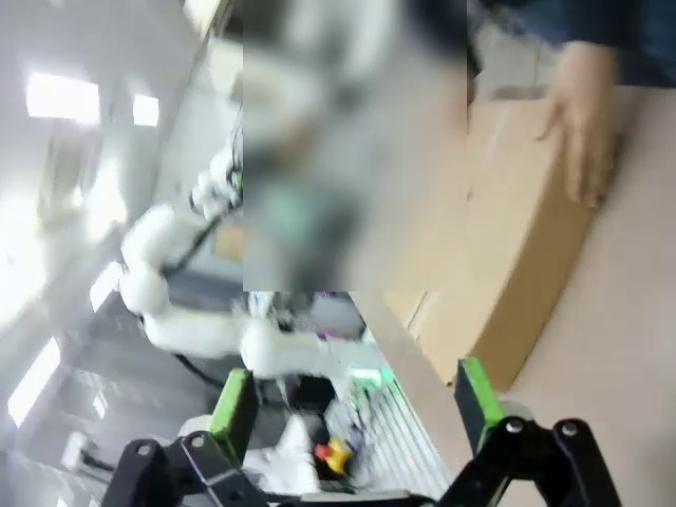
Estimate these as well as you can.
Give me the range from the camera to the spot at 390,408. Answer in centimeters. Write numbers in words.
Ninety-two centimetres.
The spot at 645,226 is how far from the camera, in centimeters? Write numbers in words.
Thirty-two centimetres.
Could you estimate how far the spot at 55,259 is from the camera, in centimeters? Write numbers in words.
Two hundred fifty centimetres.
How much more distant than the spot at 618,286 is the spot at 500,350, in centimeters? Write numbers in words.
Seven centimetres.
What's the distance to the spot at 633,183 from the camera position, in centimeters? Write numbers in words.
Thirty-four centimetres.
